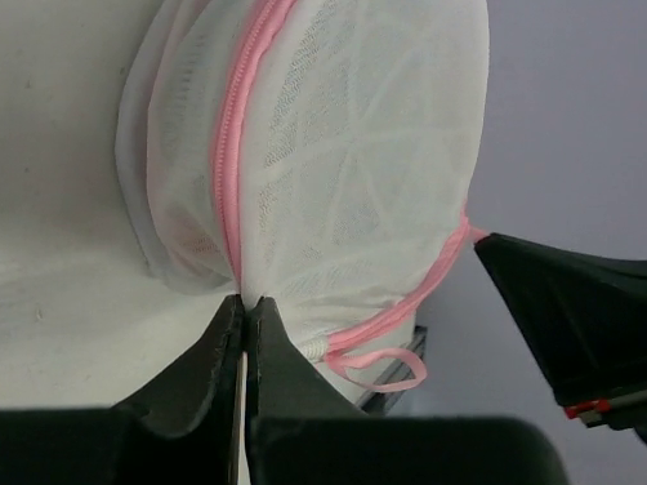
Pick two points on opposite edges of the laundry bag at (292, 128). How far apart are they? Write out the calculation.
True size ≈ 16.1 cm
Opposite edges: (120, 107), (477, 151)
Apparent size = √((477 − 120)² + (151 − 107)²) = 360 px
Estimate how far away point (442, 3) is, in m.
0.187
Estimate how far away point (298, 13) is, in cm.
13.8
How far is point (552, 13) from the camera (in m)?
0.649
